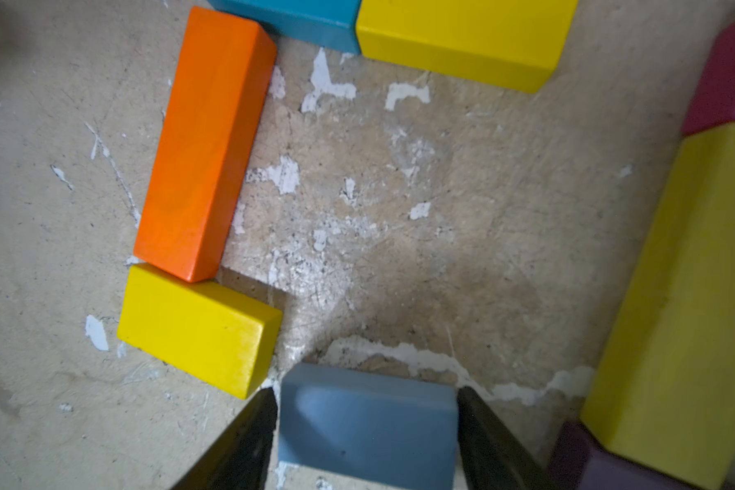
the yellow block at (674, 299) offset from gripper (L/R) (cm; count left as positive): -8.5
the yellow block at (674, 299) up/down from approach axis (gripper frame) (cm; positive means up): +4.2
